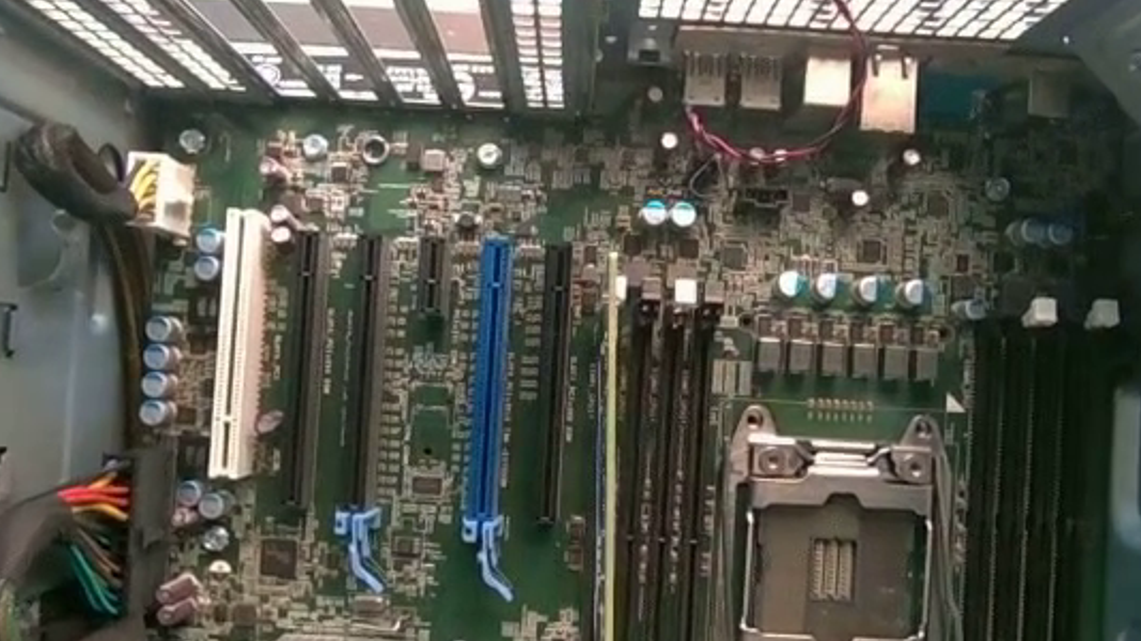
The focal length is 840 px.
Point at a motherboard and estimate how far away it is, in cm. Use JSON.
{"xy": [516, 392], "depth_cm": 27.9}
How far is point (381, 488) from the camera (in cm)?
27.8
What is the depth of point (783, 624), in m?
0.27
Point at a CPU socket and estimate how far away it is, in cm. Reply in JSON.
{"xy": [830, 612], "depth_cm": 27.4}
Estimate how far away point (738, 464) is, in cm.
27.6
